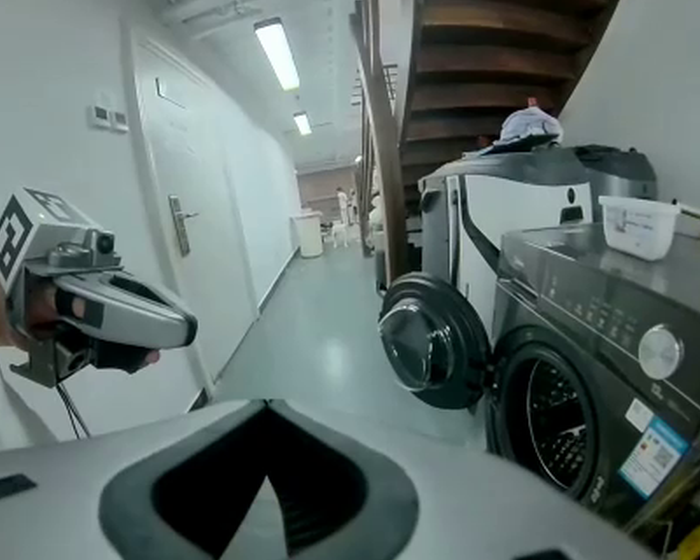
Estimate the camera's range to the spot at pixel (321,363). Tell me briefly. That's 1.65 m.
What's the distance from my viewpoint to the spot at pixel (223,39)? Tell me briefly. 1.60 m or so.
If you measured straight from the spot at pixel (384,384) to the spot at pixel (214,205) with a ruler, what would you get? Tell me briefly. Somewhere around 1.57 m.
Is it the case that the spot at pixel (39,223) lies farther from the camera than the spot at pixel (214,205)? no
